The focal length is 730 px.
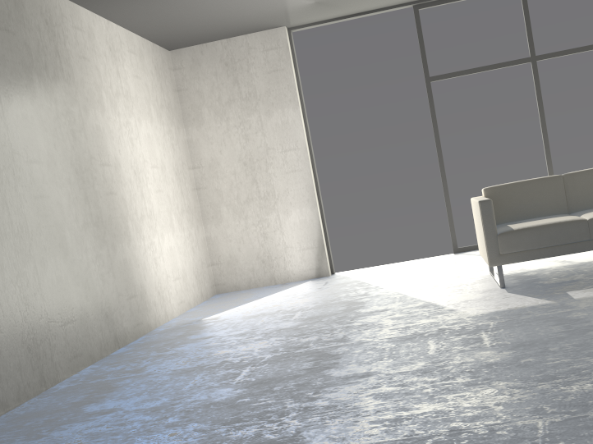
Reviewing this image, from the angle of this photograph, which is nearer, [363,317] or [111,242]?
[363,317]

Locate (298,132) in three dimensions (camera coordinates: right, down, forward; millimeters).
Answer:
(23, -884, 7266)

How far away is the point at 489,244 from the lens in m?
4.70

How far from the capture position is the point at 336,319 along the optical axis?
4.69 metres

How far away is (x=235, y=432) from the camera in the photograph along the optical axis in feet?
8.78

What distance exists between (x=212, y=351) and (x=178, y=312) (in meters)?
2.06

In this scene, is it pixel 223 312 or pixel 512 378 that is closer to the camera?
pixel 512 378

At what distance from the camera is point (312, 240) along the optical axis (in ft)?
24.0

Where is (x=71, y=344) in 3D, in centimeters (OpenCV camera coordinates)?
(-138, 75, 449)

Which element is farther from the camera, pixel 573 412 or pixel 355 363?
pixel 355 363

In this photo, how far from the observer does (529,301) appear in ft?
13.4

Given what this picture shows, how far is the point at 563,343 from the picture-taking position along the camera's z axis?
3049mm

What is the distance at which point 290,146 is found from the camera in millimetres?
7289

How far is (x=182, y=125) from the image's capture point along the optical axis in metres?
7.43

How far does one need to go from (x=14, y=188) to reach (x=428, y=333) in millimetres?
2452

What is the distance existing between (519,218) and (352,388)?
2746 millimetres

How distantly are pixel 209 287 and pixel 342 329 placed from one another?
10.6ft

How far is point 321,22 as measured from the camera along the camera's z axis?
728 centimetres

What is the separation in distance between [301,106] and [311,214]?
1.09 meters

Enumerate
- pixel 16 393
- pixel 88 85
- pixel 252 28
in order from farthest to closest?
pixel 252 28, pixel 88 85, pixel 16 393

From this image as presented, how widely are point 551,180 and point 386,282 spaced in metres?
1.59

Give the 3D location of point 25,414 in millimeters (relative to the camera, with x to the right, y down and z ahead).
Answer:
(-1344, 954, 3636)

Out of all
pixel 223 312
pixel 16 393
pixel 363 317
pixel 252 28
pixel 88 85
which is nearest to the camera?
pixel 16 393
